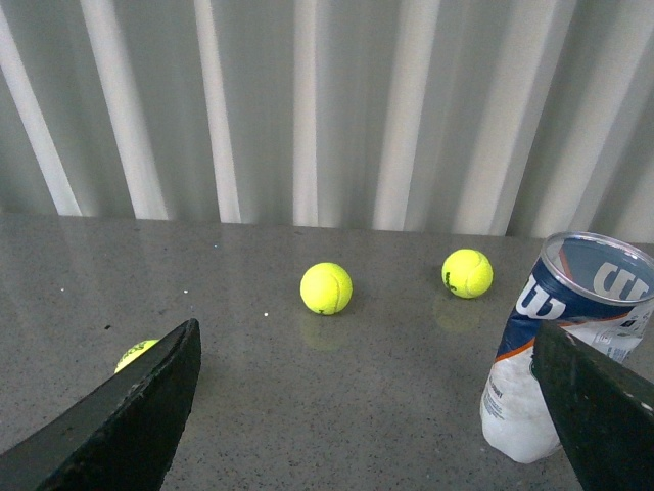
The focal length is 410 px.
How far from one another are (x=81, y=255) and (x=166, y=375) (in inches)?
25.80

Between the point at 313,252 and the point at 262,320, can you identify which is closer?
the point at 262,320

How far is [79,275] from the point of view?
1.932 ft

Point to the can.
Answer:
[514, 381]

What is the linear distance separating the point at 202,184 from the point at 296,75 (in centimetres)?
25.9

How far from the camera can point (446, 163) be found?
693mm

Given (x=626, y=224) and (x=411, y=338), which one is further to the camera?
(x=626, y=224)

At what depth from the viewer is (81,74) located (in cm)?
63.7

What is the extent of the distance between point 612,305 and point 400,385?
0.242 m

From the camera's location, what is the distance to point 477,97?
0.636 m

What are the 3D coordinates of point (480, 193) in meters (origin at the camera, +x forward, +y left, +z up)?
(0.709, -0.269, 0.101)

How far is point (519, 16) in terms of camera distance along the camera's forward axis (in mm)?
562

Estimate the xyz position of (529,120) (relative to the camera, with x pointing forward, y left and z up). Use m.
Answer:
(0.623, -0.313, 0.202)

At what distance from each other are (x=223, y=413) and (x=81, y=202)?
0.549 m

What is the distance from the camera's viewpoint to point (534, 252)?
712mm

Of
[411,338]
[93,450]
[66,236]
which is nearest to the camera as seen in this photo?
[93,450]

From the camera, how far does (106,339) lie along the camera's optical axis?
482 millimetres

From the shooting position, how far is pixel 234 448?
37.1 centimetres
